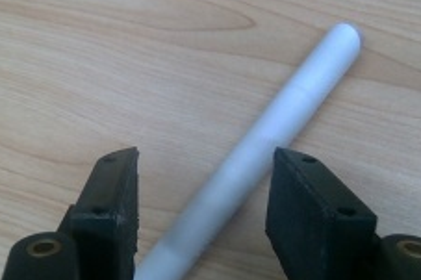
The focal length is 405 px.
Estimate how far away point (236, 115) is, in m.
0.137
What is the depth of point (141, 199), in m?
0.135
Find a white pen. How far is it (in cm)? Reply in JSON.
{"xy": [254, 150], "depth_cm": 12.1}
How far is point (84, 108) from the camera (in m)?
0.150
